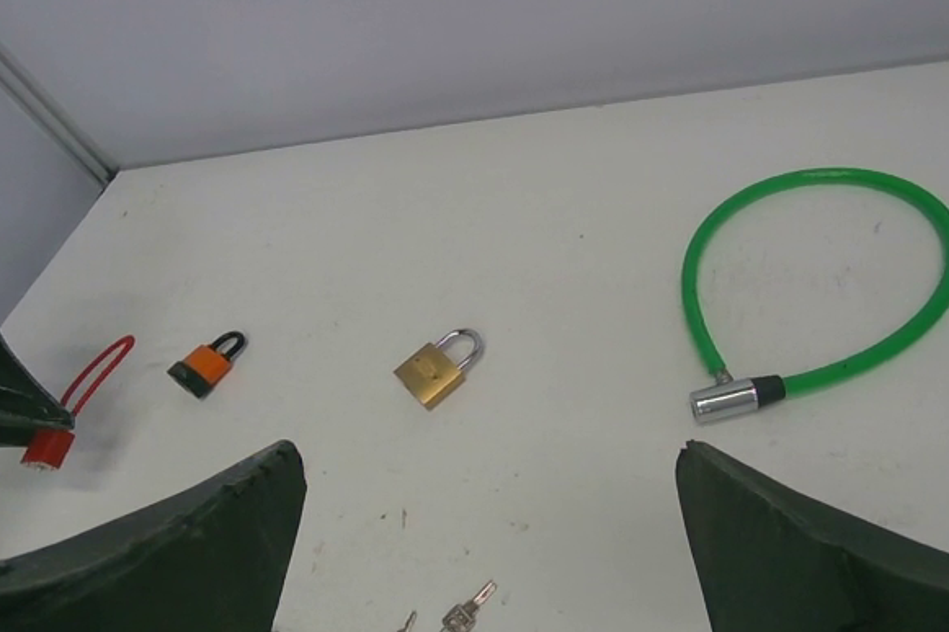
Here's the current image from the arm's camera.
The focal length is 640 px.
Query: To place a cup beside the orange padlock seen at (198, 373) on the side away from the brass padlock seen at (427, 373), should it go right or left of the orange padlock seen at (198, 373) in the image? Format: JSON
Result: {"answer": "left"}
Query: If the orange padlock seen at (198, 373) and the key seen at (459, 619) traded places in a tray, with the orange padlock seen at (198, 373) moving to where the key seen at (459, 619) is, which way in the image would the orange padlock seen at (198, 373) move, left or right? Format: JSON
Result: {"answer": "right"}
